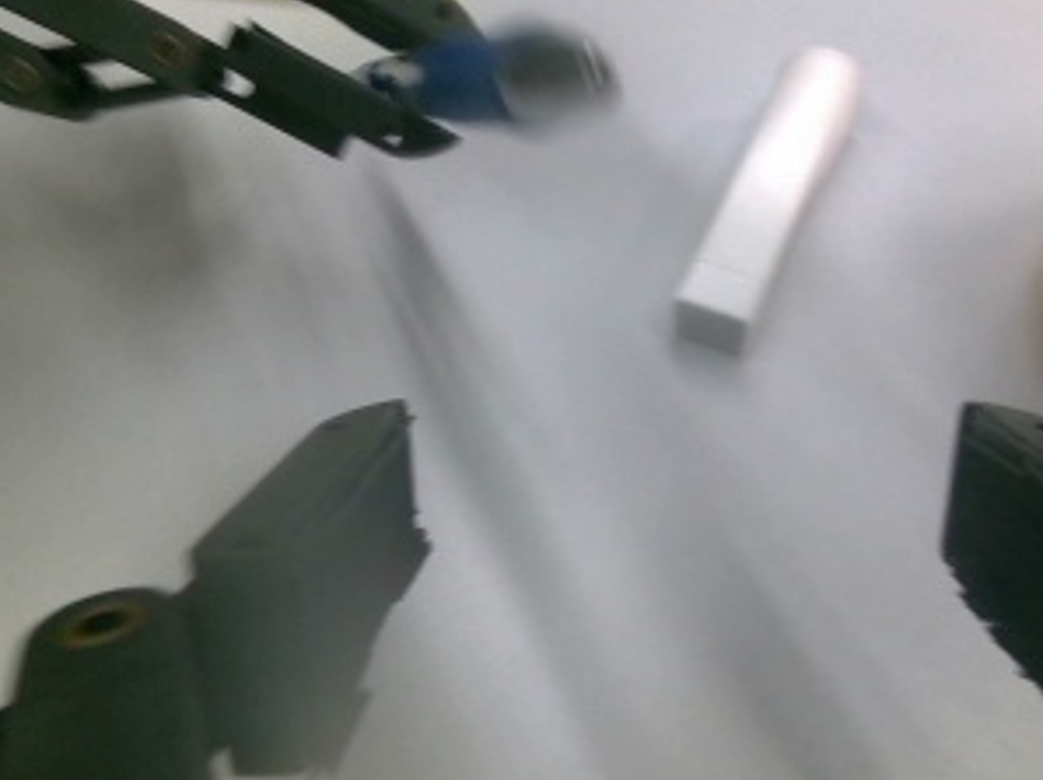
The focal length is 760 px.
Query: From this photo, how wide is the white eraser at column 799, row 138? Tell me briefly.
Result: 0.018 m wide.
